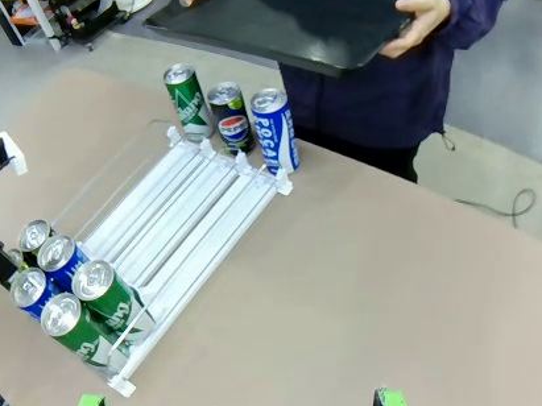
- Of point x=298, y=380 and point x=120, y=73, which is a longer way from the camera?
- point x=120, y=73
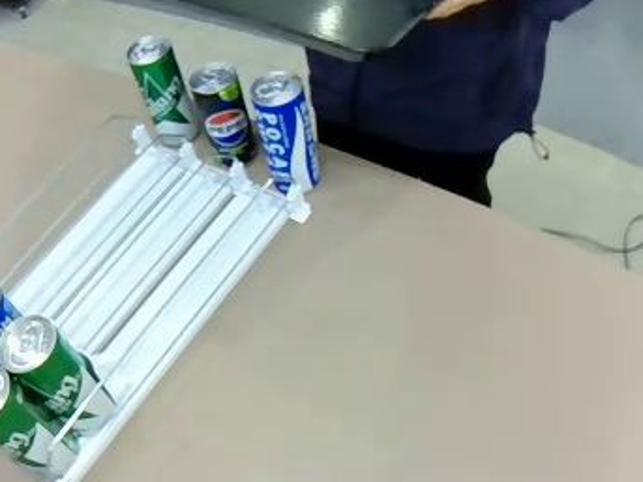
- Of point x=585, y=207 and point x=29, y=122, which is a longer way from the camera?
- point x=585, y=207
